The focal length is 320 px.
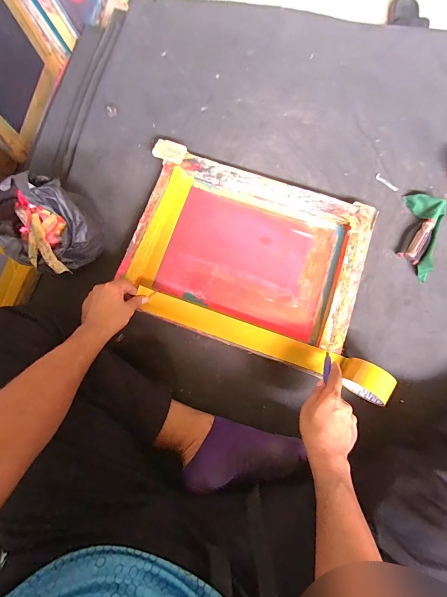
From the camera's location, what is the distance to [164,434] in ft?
1.779

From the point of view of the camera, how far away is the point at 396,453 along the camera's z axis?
21.04 inches

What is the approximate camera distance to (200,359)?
0.635 meters

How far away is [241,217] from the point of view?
0.726 metres

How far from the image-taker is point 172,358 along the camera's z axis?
2.048 ft

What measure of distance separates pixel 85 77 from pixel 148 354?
29.28 inches

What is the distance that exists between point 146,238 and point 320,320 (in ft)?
1.331

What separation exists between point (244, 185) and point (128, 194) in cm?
26.6

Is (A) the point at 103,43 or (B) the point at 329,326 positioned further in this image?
(A) the point at 103,43

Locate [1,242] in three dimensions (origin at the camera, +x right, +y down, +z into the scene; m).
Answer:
(-0.376, -0.094, 0.515)

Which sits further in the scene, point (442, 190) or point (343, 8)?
point (343, 8)

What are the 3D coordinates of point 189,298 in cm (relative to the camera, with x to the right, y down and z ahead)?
(-7.4, -0.1, 67.2)

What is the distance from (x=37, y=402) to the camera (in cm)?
38.5

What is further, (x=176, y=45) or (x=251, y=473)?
(x=176, y=45)

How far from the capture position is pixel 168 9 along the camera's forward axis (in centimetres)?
83.1

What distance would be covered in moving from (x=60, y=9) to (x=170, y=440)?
3.746 feet

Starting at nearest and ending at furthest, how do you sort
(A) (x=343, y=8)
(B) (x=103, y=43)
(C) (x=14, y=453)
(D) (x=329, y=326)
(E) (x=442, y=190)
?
(C) (x=14, y=453) < (D) (x=329, y=326) < (E) (x=442, y=190) < (B) (x=103, y=43) < (A) (x=343, y=8)

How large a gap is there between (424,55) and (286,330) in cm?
81.0

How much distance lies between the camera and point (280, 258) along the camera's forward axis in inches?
27.69

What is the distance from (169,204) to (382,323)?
1.713 feet

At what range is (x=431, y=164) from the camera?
76.2 centimetres

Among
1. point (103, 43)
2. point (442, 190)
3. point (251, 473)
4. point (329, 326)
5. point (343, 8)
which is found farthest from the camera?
point (343, 8)

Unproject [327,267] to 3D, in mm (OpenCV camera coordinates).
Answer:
(222, -66, 694)
